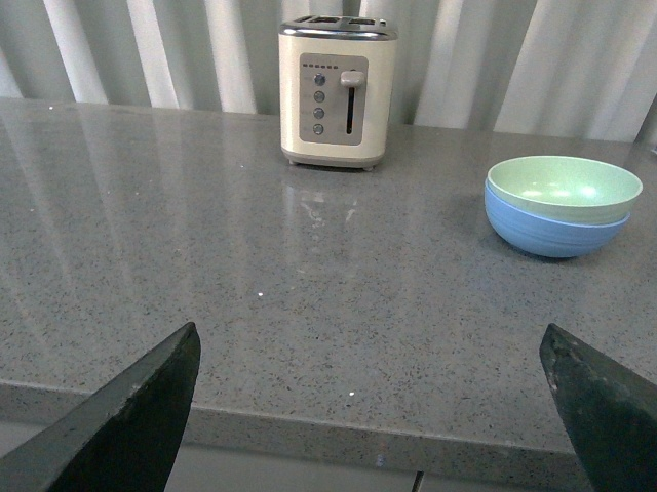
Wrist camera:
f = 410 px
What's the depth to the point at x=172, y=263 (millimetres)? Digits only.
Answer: 378
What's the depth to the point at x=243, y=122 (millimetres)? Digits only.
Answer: 785
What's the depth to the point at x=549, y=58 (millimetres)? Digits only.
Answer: 712
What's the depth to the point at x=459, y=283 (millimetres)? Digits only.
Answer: 365
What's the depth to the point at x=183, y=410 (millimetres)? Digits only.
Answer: 90
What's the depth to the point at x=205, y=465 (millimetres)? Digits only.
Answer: 271
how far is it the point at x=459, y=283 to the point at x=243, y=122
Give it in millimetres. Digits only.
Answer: 575
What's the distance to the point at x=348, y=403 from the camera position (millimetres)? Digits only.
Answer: 258
